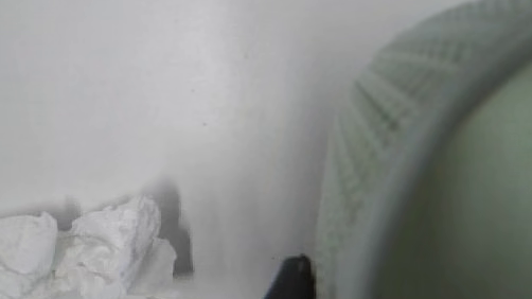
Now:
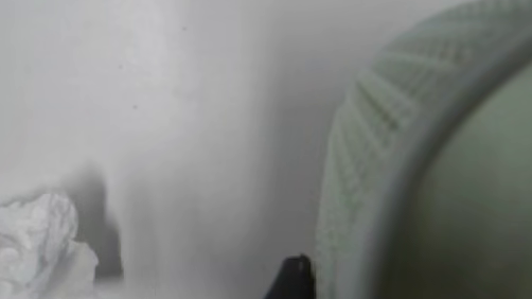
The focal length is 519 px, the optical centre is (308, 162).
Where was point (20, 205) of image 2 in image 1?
[113, 208]
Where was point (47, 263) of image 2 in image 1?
[137, 255]
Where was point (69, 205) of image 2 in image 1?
[154, 206]
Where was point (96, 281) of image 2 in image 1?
[175, 274]
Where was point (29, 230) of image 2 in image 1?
[120, 229]
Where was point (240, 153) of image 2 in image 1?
[293, 161]
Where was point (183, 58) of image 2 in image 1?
[245, 81]
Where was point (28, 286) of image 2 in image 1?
[122, 275]
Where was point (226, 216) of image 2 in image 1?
[282, 218]
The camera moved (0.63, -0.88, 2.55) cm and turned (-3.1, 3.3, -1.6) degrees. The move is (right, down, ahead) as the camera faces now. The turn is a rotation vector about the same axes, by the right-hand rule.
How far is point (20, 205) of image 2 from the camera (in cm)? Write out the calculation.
Same point in image 1: (113, 208)
Lens distortion: small
With the camera's turn undone = (113, 208) rotated by (3.1, -3.3, 1.6) degrees = (78, 175)
Shift in x = 78 - 20 = 58 px
Pixels from centre = 78 - 308 = -230 px
Depth = (focal length × move right - pixels from centre × move ahead) / shift = (519 × 0.63 - (-230) × 2.55) / 58 = (326.97 - (-586.5)) / 58 = 913.47 / 58 = 15.7 cm
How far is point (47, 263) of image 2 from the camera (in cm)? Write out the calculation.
Same point in image 1: (137, 255)
Lens distortion: small
With the camera's turn undone = (137, 255) rotated by (3.1, -3.3, 1.6) degrees = (103, 223)
Shift in x = 103 - 47 = 56 px
Pixels from centre = 103 - 308 = -205 px
Depth = (focal length × move right - pixels from centre × move ahead) / shift = (519 × 0.63 - (-205) × 2.55) / 56 = (326.97 - (-522.75)) / 56 = 849.72 / 56 = 15.2 cm
